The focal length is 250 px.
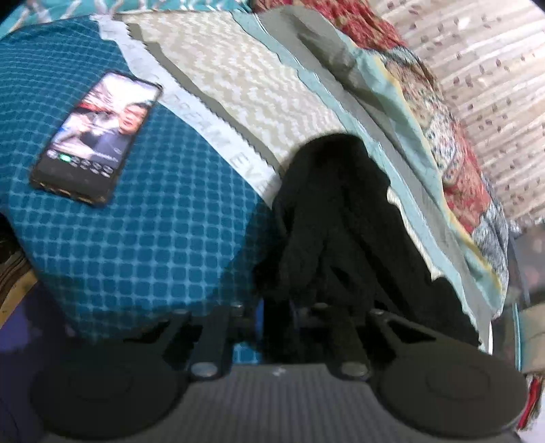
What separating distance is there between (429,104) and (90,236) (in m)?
0.921

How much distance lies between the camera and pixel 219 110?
0.247 meters

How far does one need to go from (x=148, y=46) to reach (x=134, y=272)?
0.277m

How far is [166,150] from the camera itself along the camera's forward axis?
0.192 m

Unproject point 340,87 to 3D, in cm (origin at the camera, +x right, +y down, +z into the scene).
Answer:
(15.5, -36.9, 55.0)

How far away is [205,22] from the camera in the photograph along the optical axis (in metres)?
0.316

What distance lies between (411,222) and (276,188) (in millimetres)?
378

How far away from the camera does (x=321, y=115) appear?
390 mm

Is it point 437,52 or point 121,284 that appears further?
point 437,52

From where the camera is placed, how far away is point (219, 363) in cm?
6.1

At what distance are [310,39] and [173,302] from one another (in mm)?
660

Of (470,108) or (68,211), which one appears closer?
(68,211)

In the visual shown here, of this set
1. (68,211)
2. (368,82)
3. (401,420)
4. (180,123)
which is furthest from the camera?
(368,82)

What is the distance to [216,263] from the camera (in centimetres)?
18.0

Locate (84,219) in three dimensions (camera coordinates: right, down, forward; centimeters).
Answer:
(-13.1, -1.0, 13.6)

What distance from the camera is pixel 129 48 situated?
200 millimetres

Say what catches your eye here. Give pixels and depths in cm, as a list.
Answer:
- phone [99, 136]: 15.5 cm
- patterned bedspread [143, 238]: 15.6 cm

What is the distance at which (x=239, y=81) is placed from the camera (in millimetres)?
297
